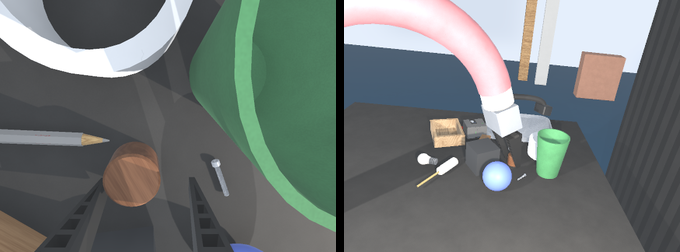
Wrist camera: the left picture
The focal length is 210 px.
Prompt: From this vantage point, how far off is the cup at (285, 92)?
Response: 122 mm

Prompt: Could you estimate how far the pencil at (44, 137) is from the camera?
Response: 134 mm

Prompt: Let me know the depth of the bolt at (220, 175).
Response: 154 mm

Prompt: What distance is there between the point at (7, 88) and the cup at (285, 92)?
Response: 174 mm

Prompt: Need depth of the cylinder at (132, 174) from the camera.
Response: 123 mm

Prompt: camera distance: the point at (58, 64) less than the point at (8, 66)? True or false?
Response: true

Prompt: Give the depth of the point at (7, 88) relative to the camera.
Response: 134 mm

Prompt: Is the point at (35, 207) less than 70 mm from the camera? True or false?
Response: false

